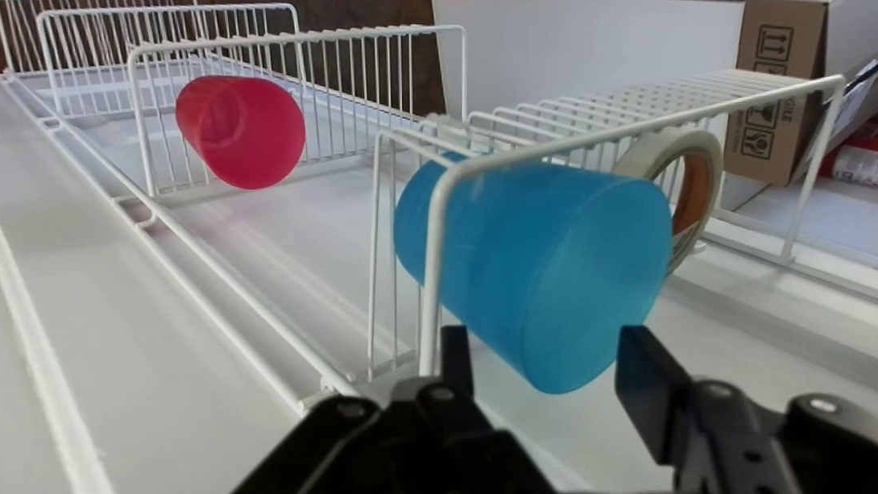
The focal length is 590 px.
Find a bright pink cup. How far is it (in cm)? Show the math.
Position in the image: (237, 111)
Edge pixels: (202, 158), (284, 90)
Apparent size = √((284 − 202)² + (158 − 90)²) = 107 px
Physical size ≈ 7.7 cm
Distance = focal length × physical size ÷ apparent size = 590 × 7.7 ÷ 107 = 42.5 cm
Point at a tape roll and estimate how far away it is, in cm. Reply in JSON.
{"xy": [677, 143], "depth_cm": 31.3}
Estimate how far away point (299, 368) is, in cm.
30.7
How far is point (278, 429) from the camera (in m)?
0.27
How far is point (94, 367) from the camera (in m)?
0.30
